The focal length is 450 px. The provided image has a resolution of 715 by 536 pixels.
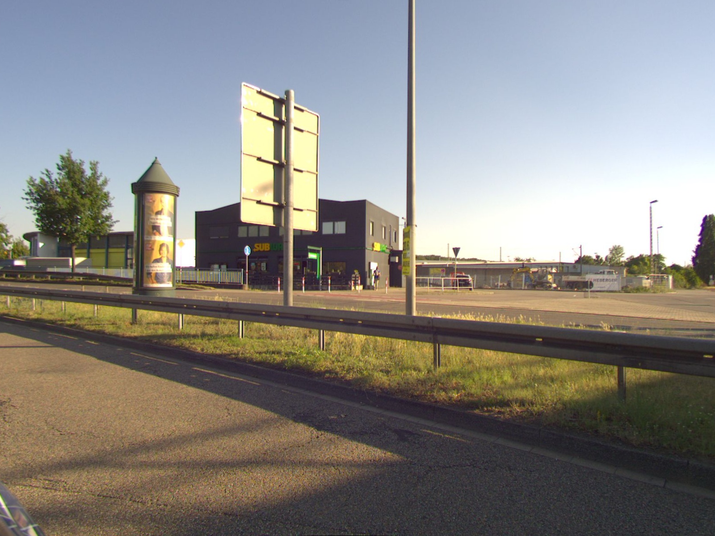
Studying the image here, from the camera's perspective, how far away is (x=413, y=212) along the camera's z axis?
8530 millimetres

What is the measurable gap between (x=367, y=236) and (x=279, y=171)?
27.0 m

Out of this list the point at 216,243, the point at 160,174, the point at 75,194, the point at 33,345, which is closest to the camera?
the point at 33,345

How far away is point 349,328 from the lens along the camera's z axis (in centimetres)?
598

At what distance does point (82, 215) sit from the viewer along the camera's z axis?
33.7 m

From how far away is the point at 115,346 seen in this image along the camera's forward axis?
8561mm

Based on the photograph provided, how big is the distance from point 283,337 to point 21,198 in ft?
115

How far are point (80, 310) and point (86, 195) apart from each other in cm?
2704

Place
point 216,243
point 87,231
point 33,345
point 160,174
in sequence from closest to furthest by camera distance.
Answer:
1. point 33,345
2. point 160,174
3. point 87,231
4. point 216,243

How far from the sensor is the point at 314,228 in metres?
11.6

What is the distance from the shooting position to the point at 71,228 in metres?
33.9

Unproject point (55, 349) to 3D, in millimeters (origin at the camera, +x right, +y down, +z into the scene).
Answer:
(-5699, 1490, 8255)

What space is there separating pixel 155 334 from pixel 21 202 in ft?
110

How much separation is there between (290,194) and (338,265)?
3468 cm

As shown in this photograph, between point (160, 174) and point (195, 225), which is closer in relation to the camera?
point (160, 174)

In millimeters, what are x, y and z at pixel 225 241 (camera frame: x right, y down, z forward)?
(-12680, -2430, 42261)

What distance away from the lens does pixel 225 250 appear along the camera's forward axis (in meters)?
42.4

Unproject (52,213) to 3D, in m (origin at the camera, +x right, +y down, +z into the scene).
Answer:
(-23.26, -4.01, 33.37)

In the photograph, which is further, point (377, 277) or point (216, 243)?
point (216, 243)

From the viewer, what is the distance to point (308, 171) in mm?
11410

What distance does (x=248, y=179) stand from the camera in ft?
32.3

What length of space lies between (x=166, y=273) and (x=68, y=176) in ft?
80.9

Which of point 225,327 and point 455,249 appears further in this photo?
point 455,249
